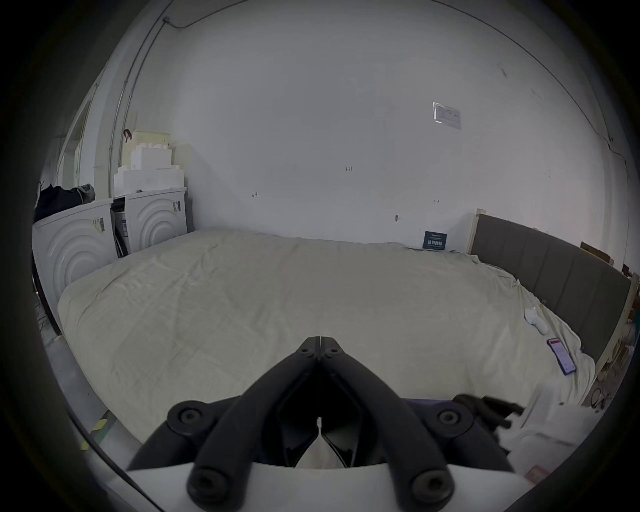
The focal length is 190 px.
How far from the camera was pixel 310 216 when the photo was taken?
1229 mm

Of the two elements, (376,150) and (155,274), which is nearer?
(155,274)

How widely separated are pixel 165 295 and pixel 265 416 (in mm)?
612

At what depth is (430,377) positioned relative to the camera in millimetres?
277

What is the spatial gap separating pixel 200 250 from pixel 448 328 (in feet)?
3.43

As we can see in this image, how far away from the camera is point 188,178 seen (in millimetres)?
1263

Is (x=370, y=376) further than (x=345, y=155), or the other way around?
(x=345, y=155)

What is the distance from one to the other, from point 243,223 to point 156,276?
2.787ft

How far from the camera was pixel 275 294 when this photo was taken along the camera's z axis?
1.743ft

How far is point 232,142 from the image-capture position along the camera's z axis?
1128 mm

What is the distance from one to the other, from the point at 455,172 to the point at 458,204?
217 millimetres

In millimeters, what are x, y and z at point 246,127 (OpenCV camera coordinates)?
(-527, -919, 1080)

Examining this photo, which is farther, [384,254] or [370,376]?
[384,254]

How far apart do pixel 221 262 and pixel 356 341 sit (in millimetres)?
612

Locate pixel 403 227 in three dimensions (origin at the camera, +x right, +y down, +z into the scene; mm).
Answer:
(543, -194, 1161)

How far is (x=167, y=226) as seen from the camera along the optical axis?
3.419 ft

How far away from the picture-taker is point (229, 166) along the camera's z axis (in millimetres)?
1191

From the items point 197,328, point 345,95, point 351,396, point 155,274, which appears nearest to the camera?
point 351,396

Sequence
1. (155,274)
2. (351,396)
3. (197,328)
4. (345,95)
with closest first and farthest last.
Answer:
1. (351,396)
2. (197,328)
3. (155,274)
4. (345,95)

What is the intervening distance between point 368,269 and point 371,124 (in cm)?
92.5

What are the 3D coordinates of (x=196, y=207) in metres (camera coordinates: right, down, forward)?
(-1.044, -0.413, 1.336)

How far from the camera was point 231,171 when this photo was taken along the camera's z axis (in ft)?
3.94

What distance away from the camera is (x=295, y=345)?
14.12 inches
